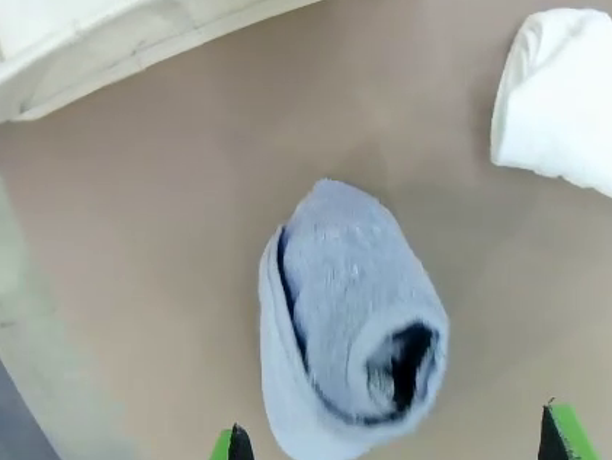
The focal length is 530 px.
What depth would a depth sensor at the camera report for the spot at pixel 230,334? Round it. Answer in a sentence.
From the look of it, the spot at pixel 230,334 is 34 cm from the camera.
i need the depth for the spot at pixel 118,72
Round it. Answer in a sentence.
The image puts the spot at pixel 118,72 at a depth of 29 cm.
What is the distance between the camera and the spot at pixel 188,286? Round it. Answer in a sentence.
From the look of it, the spot at pixel 188,286 is 34 cm from the camera.
At what distance from the camera does the spot at pixel 127,162 appear? Round it. Answer in a sentence.
From the look of it, the spot at pixel 127,162 is 31 cm from the camera.
Estimate the distance from the camera to the spot at pixel 64,200. Round it. Answer in a sentence.
In camera coordinates, the spot at pixel 64,200 has a depth of 33 cm.
the depth at the spot at pixel 301,172? Round it. Answer in a sentence.
The z-distance from the camera to the spot at pixel 301,172 is 31 cm.
